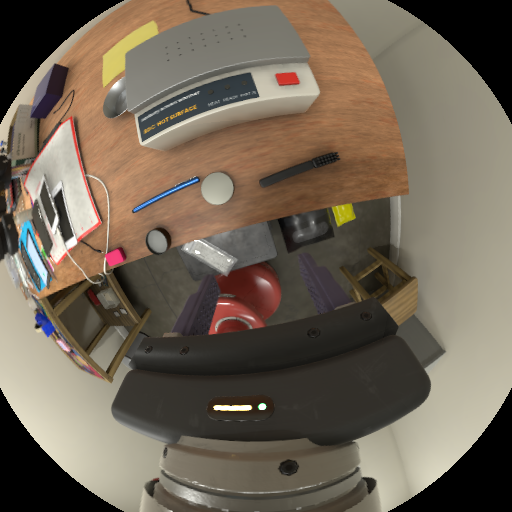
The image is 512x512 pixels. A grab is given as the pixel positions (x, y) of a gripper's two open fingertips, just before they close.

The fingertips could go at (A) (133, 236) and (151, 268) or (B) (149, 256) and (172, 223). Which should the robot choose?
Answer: B

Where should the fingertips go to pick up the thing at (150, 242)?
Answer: [[149, 223], [170, 257]]

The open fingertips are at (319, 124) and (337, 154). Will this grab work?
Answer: No

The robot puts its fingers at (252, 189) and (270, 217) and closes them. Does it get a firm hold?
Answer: No

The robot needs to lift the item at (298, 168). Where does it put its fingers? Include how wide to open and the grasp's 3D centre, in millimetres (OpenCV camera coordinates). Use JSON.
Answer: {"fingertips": [[306, 143], [319, 184]], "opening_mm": 56, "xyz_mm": [73, -118, 192]}

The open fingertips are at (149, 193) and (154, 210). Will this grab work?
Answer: Yes

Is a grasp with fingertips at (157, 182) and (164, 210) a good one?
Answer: Yes

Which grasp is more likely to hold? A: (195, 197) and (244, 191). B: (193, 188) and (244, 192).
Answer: A

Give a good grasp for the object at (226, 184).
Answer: [[215, 164], [221, 212]]

